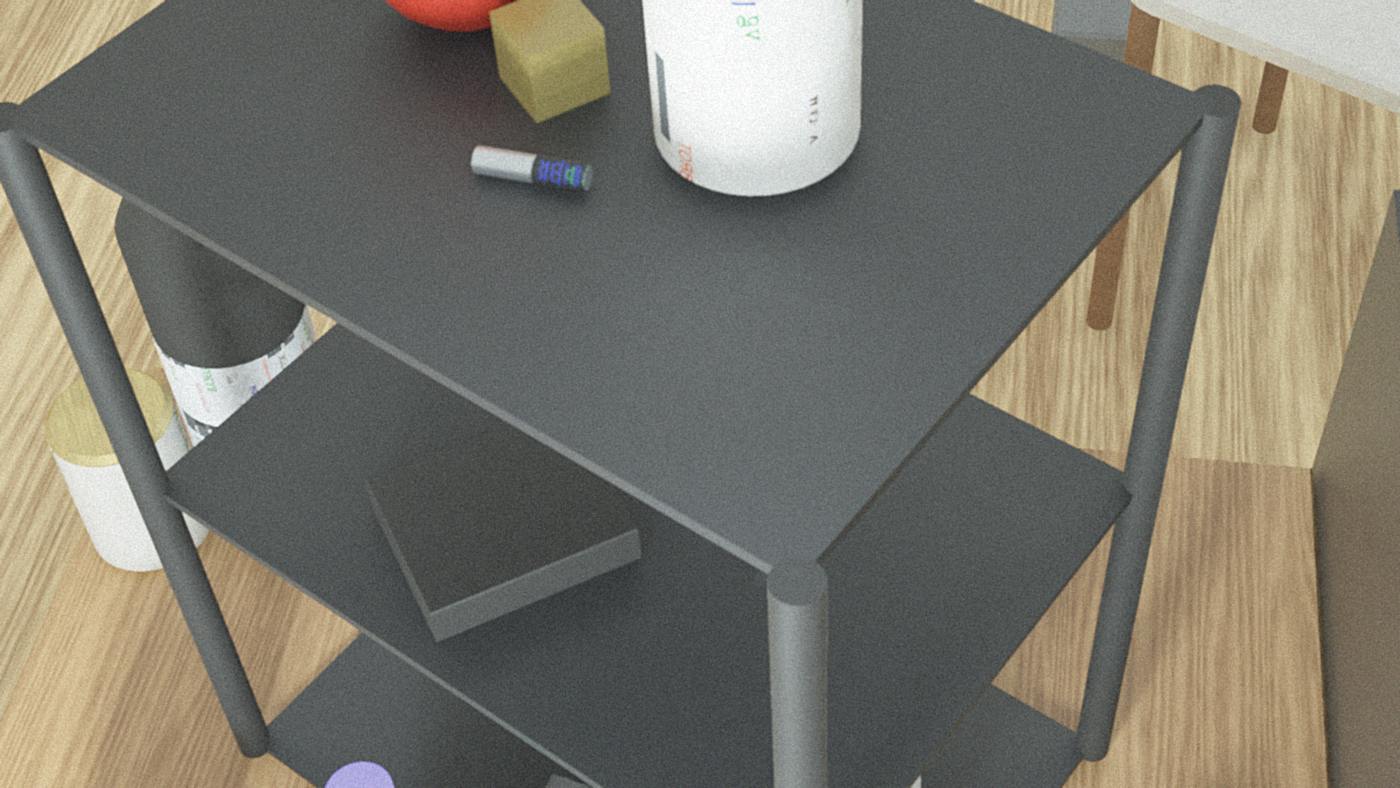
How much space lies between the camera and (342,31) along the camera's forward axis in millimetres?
812

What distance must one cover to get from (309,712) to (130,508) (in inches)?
6.32

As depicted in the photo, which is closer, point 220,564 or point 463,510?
point 463,510

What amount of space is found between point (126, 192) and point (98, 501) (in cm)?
45.4

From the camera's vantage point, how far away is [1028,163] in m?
0.743

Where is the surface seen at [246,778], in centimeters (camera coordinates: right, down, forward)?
(-25.3, 21.5, 112.7)

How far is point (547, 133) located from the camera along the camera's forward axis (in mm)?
766

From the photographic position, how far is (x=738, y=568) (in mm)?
914

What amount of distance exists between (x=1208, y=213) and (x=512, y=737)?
0.525m

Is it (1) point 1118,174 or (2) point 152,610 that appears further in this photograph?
(2) point 152,610

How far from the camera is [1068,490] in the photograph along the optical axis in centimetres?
93.4

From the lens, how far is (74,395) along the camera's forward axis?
117.3cm

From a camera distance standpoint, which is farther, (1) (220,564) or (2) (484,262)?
(1) (220,564)

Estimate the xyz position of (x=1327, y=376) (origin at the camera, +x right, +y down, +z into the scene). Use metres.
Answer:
(0.656, -0.018, 2.110)

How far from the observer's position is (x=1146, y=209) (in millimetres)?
2283

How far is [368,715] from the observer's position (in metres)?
1.144

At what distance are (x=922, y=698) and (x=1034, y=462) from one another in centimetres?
14.2
